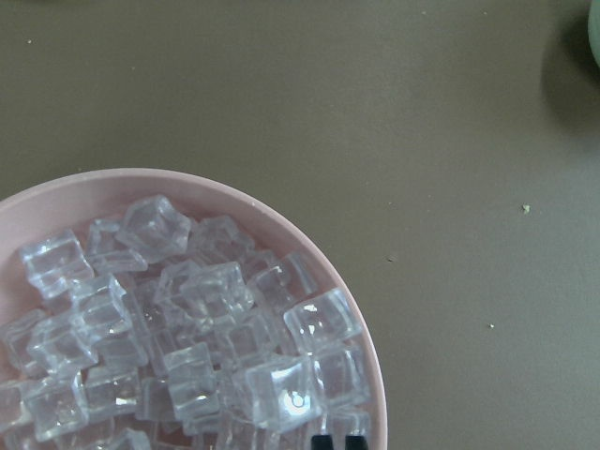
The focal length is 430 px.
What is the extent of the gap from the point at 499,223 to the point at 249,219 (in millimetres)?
183

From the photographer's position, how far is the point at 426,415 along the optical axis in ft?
0.87

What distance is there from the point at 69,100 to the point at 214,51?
10.1cm

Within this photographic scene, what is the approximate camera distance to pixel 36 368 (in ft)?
0.67

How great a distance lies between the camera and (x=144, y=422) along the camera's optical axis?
21.8 cm

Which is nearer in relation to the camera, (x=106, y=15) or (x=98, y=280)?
(x=98, y=280)

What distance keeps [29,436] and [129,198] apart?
123 millimetres

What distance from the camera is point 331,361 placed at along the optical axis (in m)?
0.18

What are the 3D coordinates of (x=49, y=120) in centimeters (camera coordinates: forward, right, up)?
(28.1, -16.4, 6.7)

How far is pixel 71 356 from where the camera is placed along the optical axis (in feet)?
0.67

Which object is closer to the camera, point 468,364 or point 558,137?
point 468,364

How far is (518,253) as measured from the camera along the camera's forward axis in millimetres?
288

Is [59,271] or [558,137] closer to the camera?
[59,271]

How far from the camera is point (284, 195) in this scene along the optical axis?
0.28 meters

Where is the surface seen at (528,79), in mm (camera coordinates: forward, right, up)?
(313, 165, 105)

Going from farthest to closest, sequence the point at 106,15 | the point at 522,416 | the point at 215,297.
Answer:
the point at 106,15 > the point at 522,416 > the point at 215,297

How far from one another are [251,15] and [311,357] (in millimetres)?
242

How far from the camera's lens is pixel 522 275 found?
0.29 meters

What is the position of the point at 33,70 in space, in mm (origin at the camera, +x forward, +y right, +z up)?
(286, -178, 101)

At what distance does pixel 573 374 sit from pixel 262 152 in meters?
0.25

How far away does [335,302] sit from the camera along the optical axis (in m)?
0.17

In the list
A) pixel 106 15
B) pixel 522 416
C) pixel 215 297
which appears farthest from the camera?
pixel 106 15

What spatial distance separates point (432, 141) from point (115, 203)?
20.8cm
